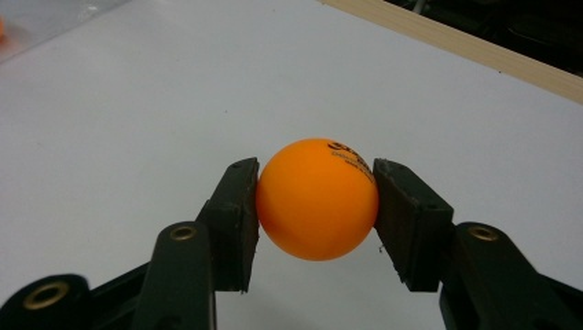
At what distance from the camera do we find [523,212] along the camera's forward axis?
216mm

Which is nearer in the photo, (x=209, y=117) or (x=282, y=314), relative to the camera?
(x=282, y=314)

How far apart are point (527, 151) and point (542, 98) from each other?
0.081 metres

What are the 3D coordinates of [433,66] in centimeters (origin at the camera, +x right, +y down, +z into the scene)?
(14.4, -9.9, 30.1)

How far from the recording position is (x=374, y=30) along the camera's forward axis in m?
0.326

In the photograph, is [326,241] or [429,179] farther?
[429,179]

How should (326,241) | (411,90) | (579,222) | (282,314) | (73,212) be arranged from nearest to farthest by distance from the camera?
(326,241) → (282,314) → (73,212) → (579,222) → (411,90)

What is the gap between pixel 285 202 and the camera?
0.265 feet

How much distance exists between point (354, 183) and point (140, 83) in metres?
0.238

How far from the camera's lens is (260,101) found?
0.254m

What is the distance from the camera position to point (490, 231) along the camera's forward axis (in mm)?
67

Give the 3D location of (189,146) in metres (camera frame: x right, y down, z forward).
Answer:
(-0.076, -0.013, 0.222)

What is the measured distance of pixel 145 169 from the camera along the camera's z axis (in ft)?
0.683

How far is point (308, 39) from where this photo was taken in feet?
1.009

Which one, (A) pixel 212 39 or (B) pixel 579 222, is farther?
(A) pixel 212 39

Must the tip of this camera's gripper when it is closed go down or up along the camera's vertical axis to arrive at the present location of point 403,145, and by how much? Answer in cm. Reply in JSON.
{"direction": "up", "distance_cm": 2.2}

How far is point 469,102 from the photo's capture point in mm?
276

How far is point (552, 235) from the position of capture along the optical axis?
0.682ft

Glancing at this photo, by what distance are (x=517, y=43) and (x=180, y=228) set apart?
1.090 m

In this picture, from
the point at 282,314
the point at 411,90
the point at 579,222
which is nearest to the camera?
the point at 282,314

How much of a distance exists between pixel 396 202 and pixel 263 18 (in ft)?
0.984

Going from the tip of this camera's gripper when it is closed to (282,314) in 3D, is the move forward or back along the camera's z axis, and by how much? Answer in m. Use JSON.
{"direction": "forward", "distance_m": 0.054}

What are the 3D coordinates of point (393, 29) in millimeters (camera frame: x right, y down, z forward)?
(125, -164, 362)

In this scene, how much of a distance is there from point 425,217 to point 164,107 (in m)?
0.225

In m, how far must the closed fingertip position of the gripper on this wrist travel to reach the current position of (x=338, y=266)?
0.093

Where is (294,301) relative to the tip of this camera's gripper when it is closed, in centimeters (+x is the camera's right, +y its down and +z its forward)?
(-0.7, 7.2, 5.8)

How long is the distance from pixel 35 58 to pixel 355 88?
0.283 metres
